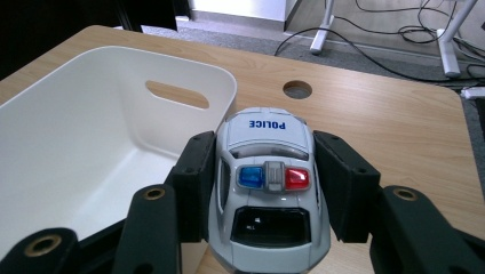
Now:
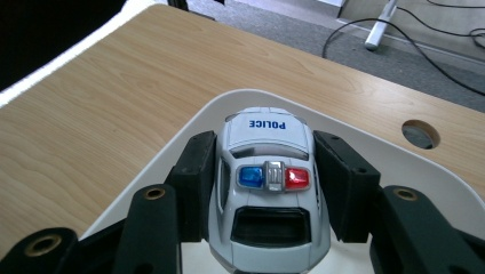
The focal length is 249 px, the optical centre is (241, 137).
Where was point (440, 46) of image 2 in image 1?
[376, 44]
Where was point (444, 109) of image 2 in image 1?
[318, 71]
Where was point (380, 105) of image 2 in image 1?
[268, 75]
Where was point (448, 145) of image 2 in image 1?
[318, 95]
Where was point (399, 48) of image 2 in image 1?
[340, 50]
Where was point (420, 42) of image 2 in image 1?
[358, 43]
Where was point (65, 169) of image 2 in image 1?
[1, 153]
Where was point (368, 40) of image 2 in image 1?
[312, 46]
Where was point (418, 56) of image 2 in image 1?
[357, 54]
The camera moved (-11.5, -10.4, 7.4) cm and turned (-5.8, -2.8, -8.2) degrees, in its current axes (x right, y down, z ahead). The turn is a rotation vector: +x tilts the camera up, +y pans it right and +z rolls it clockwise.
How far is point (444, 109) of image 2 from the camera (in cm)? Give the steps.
Match in image 1: (318, 71)
Lens distortion: small
Without the rotation = (318, 71) rotated by (5.8, 2.8, 8.2) degrees = (345, 55)
Disparity in x = 345 − 444 = -99 px
Pixels from centre = 345 − 241 = 104 px
Depth = (focal length × move right − pixels from centre × move ahead) ÷ disparity = (249 × (-11.5) − 104 × 7.4) ÷ (-99) = (-2863.5 − 769.6) ÷ (-99) = -3633.1 ÷ (-99) = 36.7 cm
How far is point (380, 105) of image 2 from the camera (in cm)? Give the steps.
Match in image 1: (268, 75)
Lens distortion: small
Without the rotation = (268, 75) rotated by (5.8, 2.8, 8.2) degrees = (292, 53)
Disparity in x = 292 − 380 = -88 px
Pixels from centre = 292 − 241 = 51 px
Depth = (focal length × move right − pixels from centre × move ahead) ÷ disparity = (249 × (-11.5) − 51 × 7.4) ÷ (-88) = (-2863.5 − 377.4) ÷ (-88) = -3240.9 ÷ (-88) = 36.8 cm
